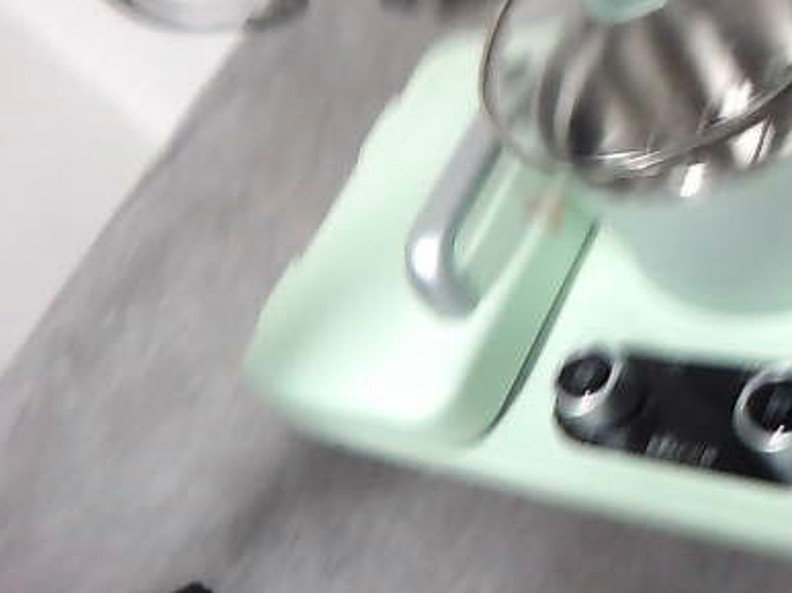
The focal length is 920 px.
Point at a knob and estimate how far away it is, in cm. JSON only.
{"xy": [600, 393], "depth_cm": 36.4}
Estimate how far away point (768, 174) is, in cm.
30.2
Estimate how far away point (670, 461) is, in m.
0.354
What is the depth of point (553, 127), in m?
0.355
